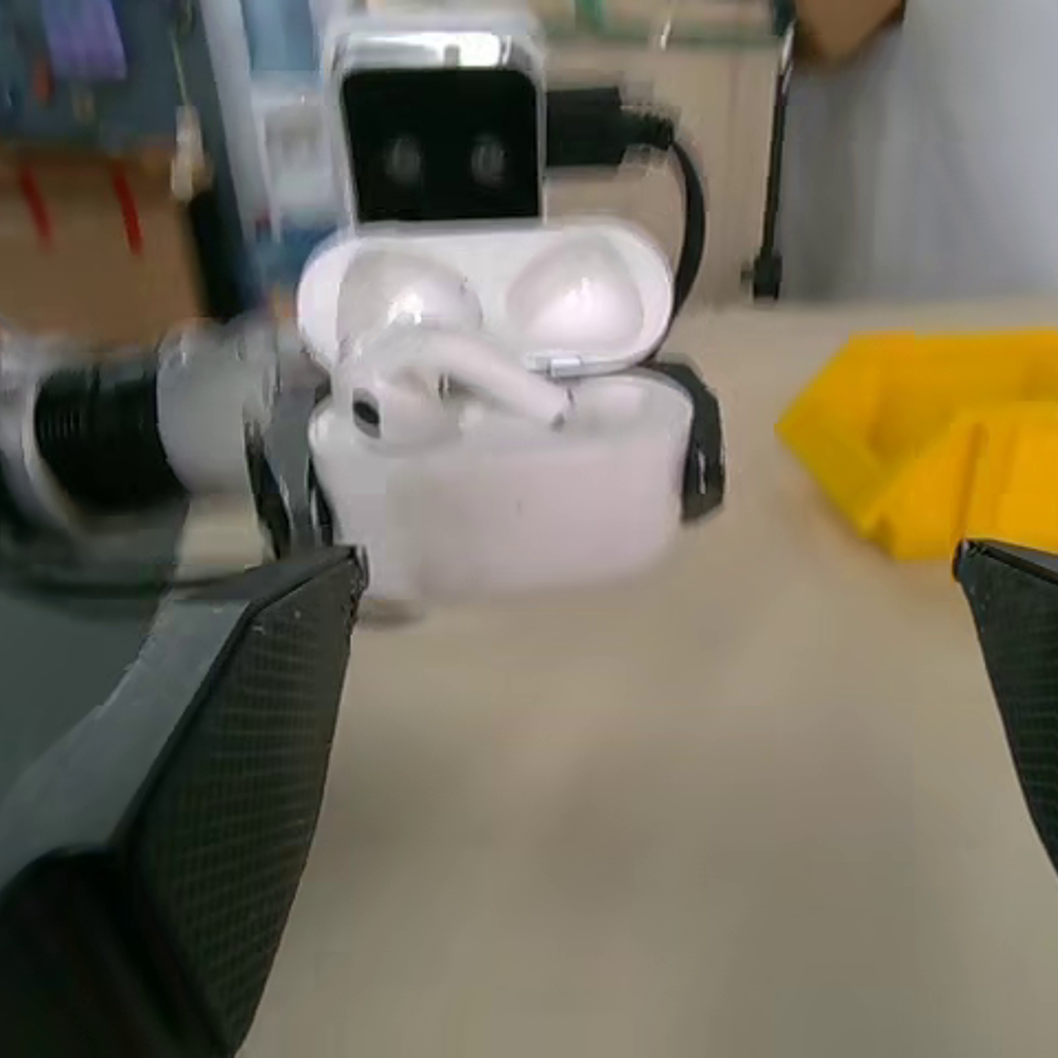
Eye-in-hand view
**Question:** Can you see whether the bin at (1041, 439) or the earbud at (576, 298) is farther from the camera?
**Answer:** Looks like the bin.

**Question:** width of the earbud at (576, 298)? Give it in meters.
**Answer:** Approximately 0.025 m.

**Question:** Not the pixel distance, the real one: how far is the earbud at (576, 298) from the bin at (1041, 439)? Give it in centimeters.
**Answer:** Best guess: 27.8 cm.

